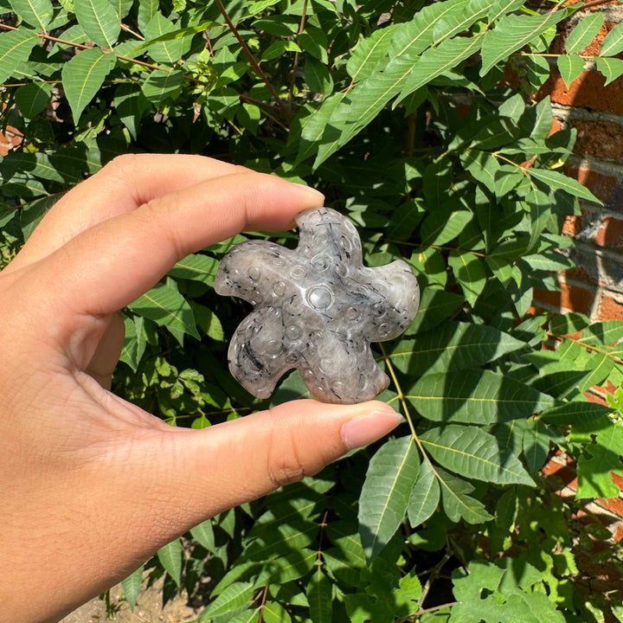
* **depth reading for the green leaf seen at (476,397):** 49.7 centimeters
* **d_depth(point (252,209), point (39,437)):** 6.6 centimeters
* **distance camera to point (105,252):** 41.9 centimeters
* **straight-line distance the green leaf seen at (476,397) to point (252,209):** 15.2 centimeters
